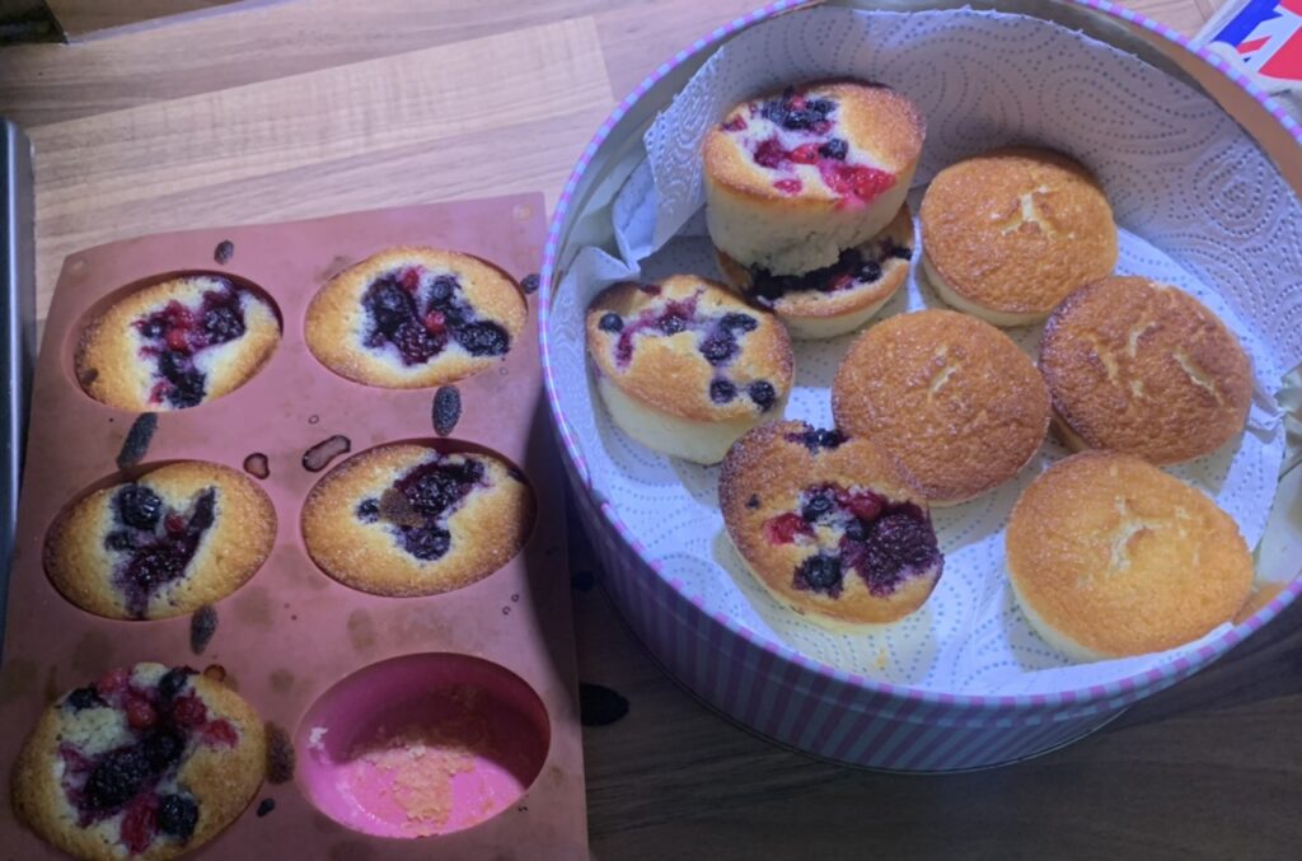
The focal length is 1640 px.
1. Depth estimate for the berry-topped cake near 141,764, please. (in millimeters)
About 455 millimeters from the camera.
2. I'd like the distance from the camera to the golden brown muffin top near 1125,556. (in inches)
Around 17 inches.
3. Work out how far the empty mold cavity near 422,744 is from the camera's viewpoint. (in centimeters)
Somewhere near 48 centimeters.
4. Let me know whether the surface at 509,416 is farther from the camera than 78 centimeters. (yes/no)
no
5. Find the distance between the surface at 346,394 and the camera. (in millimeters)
Looks like 501 millimeters.
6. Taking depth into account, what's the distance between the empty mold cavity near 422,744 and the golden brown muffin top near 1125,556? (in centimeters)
They're about 21 centimeters apart.
